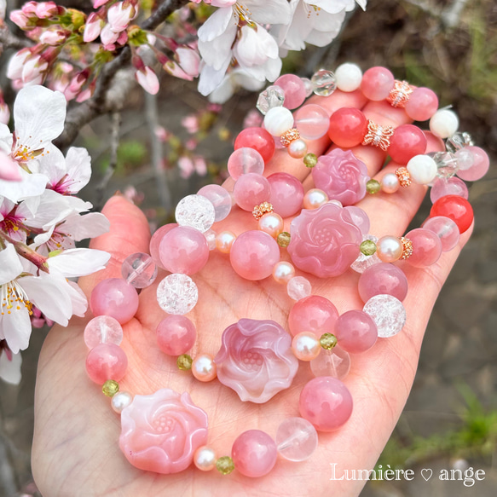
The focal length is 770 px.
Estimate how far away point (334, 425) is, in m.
0.162
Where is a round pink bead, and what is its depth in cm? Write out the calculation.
Location: (326, 403)
Endpoints: (313, 379), (338, 427)
Apparent span = sqrt((338 - 313)^2 + (427 - 379)^2) = 54 px
Physical span ≈ 1.2 cm
Distance from the camera = focal length * physical span / apparent span = 770 * 1.2 / 54 = 17.1 cm
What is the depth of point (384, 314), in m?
0.173
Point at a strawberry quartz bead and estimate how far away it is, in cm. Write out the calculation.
Location: (114, 300)
Endpoints: (91, 292), (137, 307)
Apparent span = sqrt((137 - 91)^2 + (307 - 292)^2) = 48 px
Physical span ≈ 1.1 cm
Distance from the camera = focal length * physical span / apparent span = 770 * 1.1 / 48 = 17.6 cm
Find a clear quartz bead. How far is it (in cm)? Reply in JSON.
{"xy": [177, 294], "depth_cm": 17.6}
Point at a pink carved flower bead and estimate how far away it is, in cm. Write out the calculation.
Location: (162, 431)
Endpoints: (121, 449), (205, 413)
Apparent span = sqrt((205 - 121)^2 + (449 - 413)^2) = 91 px
Physical span ≈ 1.9 cm
Distance from the camera = focal length * physical span / apparent span = 770 * 1.9 / 91 = 16.1 cm
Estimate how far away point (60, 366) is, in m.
0.175
